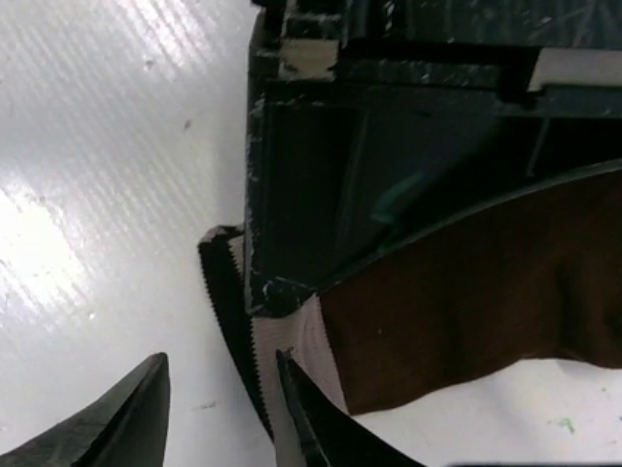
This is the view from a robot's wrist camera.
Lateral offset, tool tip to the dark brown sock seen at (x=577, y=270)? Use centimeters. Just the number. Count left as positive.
-11.9
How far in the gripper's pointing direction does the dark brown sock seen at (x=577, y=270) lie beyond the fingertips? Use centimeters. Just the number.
5.0
